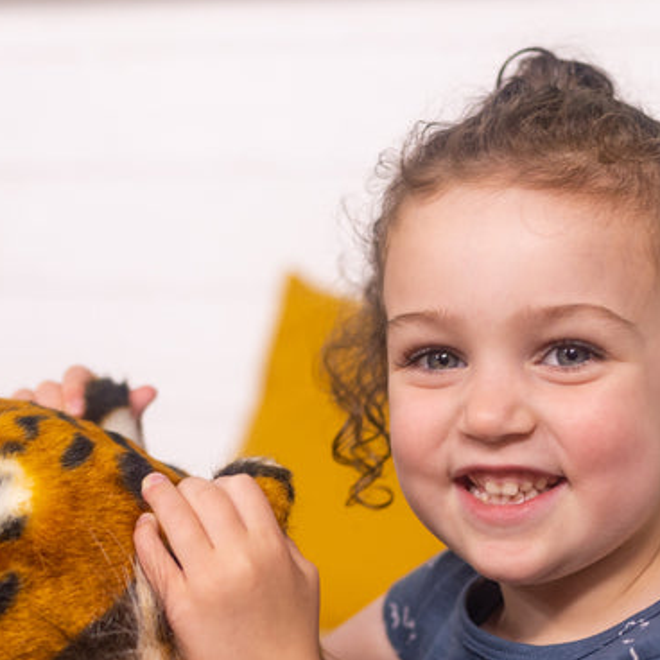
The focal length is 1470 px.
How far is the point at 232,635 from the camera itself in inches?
26.2

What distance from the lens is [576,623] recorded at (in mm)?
828

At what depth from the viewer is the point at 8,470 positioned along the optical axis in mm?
672

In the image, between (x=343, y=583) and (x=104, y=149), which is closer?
(x=343, y=583)

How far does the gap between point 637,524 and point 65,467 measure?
315 millimetres

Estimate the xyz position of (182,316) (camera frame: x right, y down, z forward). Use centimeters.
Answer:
(-18, -2, 183)

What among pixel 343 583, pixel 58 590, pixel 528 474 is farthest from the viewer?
pixel 343 583

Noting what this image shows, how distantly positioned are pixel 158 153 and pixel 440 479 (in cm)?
112

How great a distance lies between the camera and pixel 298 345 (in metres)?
1.46

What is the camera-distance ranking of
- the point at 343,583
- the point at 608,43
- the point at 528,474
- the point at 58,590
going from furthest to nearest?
the point at 608,43 → the point at 343,583 → the point at 528,474 → the point at 58,590

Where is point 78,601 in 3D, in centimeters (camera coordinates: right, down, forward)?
(-11, 12, 64)

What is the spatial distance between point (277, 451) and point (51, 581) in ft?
2.47

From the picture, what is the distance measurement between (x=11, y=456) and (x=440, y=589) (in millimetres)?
406

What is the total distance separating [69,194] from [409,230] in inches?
44.2

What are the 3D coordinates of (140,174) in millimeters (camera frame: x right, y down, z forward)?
(-239, -195, 1862)

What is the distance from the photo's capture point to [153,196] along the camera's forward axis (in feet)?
6.09

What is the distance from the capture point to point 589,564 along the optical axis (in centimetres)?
81

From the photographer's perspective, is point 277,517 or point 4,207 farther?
point 4,207

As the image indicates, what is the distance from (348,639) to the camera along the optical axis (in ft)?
3.37

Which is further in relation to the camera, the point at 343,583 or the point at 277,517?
the point at 343,583

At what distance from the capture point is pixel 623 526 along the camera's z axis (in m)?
0.79

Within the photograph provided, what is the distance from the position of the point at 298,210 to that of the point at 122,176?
24 centimetres

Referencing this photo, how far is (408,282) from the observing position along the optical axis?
83 centimetres
